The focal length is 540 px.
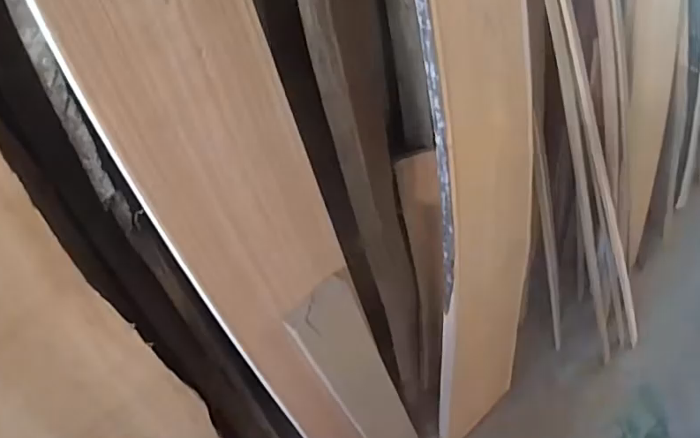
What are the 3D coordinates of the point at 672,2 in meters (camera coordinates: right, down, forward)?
(0.835, -0.606, 1.178)

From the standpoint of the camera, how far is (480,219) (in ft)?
3.304

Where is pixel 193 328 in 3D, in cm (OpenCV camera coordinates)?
(-29.8, 20.1, 98.4)

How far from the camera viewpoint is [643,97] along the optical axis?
1.261m

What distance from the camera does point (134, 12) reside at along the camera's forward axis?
0.534 metres

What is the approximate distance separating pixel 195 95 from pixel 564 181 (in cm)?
135.1

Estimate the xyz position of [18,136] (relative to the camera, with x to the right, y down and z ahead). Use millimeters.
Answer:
(-506, -140, 714)

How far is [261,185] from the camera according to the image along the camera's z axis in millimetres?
759

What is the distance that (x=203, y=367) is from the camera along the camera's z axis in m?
1.055

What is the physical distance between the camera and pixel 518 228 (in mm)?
1129

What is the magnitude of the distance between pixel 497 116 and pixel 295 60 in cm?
37.4

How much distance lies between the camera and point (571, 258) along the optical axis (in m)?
1.732

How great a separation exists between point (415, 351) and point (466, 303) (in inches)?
12.75

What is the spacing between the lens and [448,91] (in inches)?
31.78

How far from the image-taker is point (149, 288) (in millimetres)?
912
